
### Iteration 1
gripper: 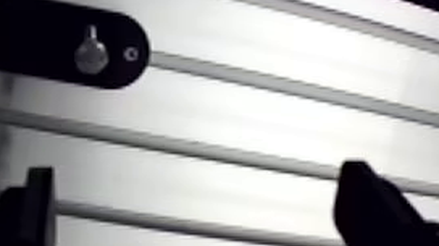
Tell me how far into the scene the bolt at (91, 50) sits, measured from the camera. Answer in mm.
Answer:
307 millimeters
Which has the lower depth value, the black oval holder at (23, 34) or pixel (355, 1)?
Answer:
The black oval holder at (23, 34)

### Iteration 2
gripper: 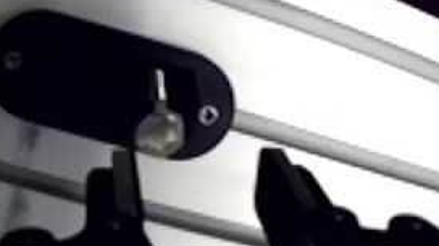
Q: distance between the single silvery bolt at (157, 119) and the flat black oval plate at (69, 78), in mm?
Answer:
51 millimeters

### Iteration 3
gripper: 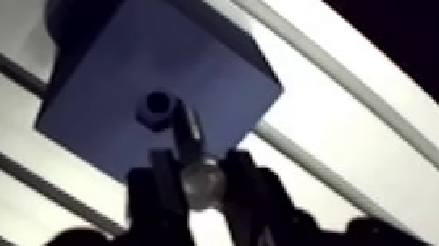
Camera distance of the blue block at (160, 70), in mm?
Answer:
241 millimeters
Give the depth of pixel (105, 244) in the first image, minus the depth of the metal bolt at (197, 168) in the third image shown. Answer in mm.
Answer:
205 millimeters
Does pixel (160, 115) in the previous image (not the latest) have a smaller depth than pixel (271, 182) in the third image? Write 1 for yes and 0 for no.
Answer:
0

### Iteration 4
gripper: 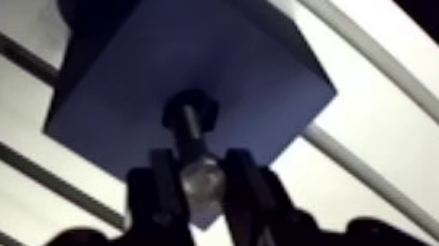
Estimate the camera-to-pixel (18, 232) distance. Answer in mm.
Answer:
317 millimeters
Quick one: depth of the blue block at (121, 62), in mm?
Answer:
199 millimeters
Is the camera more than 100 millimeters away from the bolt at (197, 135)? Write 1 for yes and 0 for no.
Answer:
1
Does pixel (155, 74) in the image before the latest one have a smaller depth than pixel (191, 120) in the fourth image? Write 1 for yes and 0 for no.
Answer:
0
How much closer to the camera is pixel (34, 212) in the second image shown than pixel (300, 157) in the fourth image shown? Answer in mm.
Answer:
50 millimeters
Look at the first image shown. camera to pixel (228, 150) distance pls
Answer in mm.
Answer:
401 millimeters
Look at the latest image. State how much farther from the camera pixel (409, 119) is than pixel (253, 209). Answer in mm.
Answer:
156 millimeters
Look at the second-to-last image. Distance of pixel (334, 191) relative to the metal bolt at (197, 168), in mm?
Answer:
206 millimeters
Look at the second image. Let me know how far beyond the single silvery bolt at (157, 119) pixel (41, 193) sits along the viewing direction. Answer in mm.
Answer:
50 millimeters
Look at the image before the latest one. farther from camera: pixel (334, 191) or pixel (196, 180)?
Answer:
Pixel (334, 191)
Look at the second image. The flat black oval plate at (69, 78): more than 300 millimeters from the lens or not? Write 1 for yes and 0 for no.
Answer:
0
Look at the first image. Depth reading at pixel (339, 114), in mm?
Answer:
410 millimeters
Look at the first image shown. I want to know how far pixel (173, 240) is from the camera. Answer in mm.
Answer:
392 millimeters
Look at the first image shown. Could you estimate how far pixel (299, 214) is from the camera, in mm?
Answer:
413 millimeters
